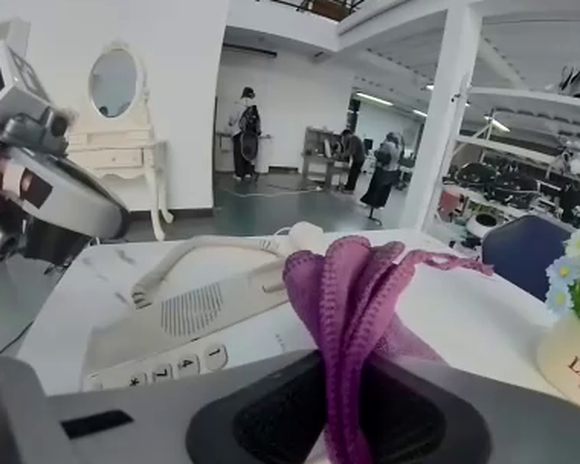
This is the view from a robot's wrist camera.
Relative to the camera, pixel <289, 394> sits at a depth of 7.5 cm.
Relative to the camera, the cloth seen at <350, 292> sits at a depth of 9.4 cm.
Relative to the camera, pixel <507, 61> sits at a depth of 177.1 cm.
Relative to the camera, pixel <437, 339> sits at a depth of 20.4 cm.
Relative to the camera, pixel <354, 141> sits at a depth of 421.9 cm.
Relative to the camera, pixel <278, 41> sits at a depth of 332.7 cm.
